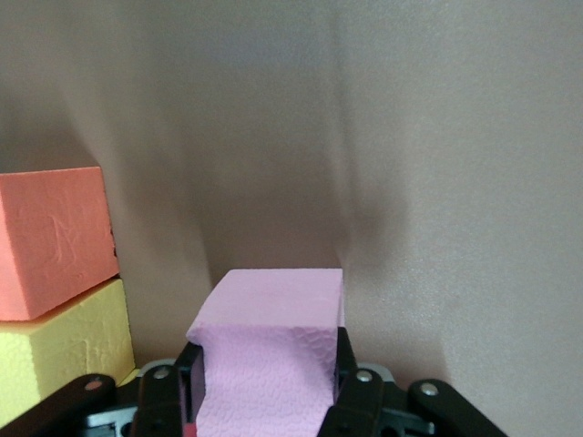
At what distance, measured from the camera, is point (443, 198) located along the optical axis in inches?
6.44

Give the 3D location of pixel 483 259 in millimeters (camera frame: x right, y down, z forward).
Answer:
(90, 18, 166)

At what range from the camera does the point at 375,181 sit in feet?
0.548

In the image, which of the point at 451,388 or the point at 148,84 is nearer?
the point at 451,388

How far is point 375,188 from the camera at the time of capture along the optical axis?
0.168 m

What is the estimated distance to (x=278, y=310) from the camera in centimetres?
14.1

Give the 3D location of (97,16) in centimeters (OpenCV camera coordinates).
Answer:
(-9.7, -10.1, 17.3)

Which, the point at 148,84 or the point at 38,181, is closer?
the point at 38,181

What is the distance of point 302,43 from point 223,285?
0.386 feet

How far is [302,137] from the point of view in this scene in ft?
0.552

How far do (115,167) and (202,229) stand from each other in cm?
5.8

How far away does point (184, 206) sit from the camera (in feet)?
0.613

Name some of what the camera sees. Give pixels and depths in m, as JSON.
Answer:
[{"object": "pink cube", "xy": [273, 350], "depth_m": 0.131}]

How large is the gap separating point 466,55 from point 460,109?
0.022m

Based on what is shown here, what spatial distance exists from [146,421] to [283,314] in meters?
0.063

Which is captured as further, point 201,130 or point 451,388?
point 201,130

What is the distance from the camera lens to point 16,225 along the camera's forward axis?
0.143 metres

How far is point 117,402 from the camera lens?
107 millimetres
